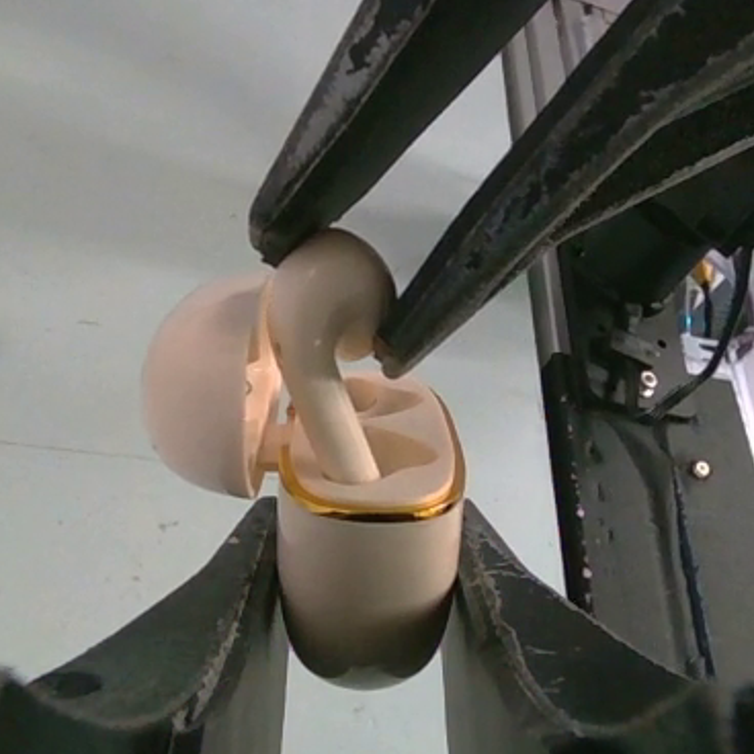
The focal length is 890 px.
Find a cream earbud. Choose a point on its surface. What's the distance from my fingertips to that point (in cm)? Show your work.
Where the fingertips would meet: at (373, 520), depth ≈ 14.9 cm
Cream earbud: at (259, 332), depth ≈ 9.7 cm
Ahead = object depth - fingertip depth = 9.7 - 14.9 = -5.2 cm
Right of the fingertips ≈ -1.2 cm
Down from the fingertips ≈ -2.7 cm
Distance = sqrt(ahead^2 + right^2 + down^2) = sqrt((-5.2)^2 + (-1.2)^2 + (-2.7)^2) = 6.0 cm
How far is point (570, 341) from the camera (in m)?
0.49
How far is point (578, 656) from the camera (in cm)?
8.2
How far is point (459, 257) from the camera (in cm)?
8.7
